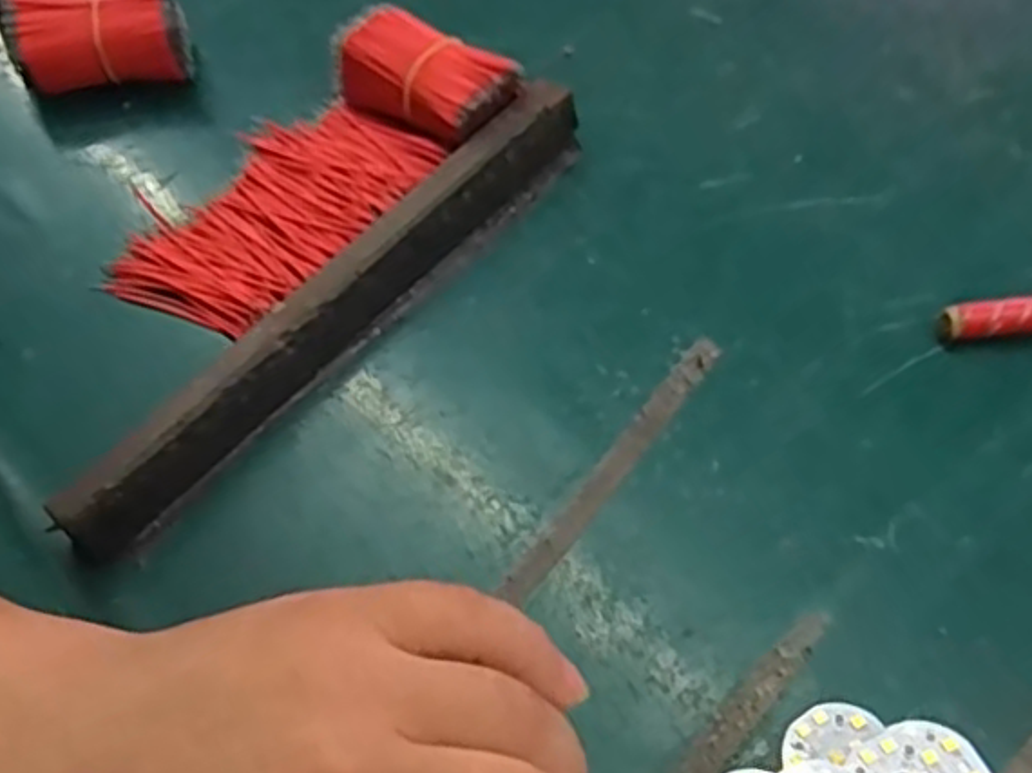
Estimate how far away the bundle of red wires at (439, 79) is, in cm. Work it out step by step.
Endpoints: (338, 40), (497, 113)
Physical size: about 6.7 cm
Size in pixels = sqrt((497 - 338)^2 + (113 - 40)^2) = 175 px
Focal length: about 1000 px
Distance from the camera = focal length * physical size / size in pixels = 1000 * 6.7 / 175 = 38.3 cm
